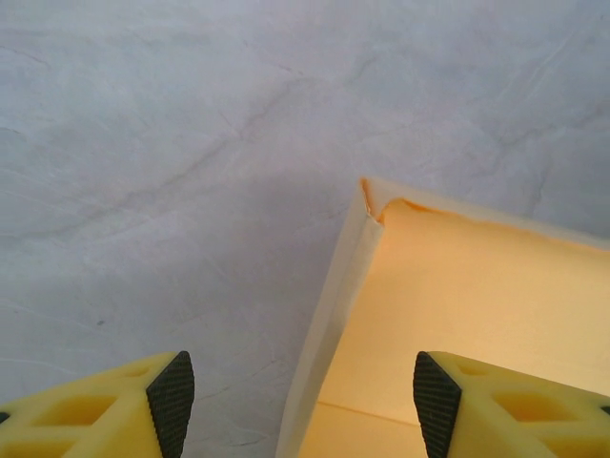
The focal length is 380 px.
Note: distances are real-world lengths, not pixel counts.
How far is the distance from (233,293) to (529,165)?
207 mm

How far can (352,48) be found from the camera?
0.272 meters

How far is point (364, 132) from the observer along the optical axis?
0.236 metres

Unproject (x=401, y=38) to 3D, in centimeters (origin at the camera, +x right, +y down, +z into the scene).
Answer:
(7.8, -14.7, 28.5)

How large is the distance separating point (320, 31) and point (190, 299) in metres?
0.216

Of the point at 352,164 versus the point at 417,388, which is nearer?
the point at 417,388

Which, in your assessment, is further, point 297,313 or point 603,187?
point 603,187

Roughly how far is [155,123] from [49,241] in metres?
0.086

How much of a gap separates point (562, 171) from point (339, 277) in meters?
0.178

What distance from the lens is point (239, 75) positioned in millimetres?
243

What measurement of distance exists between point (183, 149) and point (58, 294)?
9.7 centimetres

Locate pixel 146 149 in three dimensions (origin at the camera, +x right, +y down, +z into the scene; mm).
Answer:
(-85, -45, 208)

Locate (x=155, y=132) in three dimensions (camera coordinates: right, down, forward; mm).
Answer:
(-82, -56, 214)

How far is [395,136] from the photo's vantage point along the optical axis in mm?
238

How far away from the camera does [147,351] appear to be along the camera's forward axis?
0.161 metres

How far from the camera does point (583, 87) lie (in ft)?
0.952

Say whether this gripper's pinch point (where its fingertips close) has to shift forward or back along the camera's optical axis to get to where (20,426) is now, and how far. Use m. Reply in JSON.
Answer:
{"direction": "back", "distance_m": 0.034}

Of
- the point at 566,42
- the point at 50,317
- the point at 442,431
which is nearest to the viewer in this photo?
the point at 442,431

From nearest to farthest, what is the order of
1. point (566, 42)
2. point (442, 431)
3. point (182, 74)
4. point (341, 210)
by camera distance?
point (442, 431)
point (341, 210)
point (182, 74)
point (566, 42)

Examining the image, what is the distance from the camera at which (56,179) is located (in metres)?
0.192

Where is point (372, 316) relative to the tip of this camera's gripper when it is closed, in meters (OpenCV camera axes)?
(0.032, 0.003, 0.075)

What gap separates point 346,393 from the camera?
0.164 m

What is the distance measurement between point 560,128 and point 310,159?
18.9 centimetres

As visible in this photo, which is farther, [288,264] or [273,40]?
[273,40]

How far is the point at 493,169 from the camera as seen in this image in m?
0.238

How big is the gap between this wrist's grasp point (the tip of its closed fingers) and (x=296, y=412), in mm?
78

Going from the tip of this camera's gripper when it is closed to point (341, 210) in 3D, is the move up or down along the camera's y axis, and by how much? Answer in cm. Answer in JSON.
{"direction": "up", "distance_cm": 4.6}
